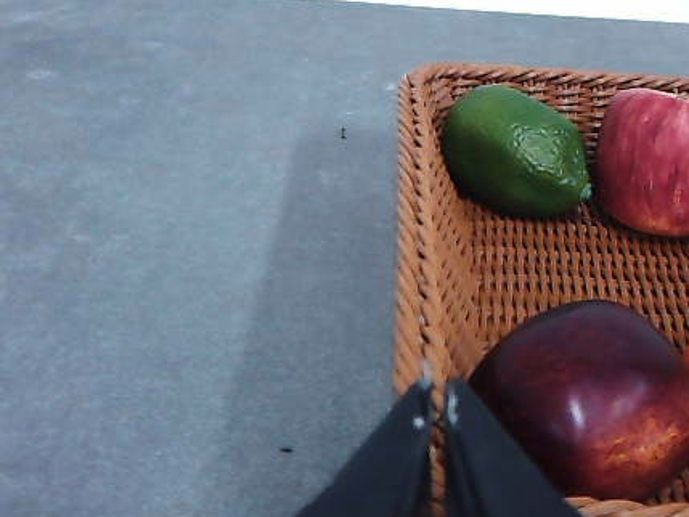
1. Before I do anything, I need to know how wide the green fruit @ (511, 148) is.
8.0 cm.
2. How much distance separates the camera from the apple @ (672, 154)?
33.0 cm.
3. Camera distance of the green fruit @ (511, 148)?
34.9 cm.
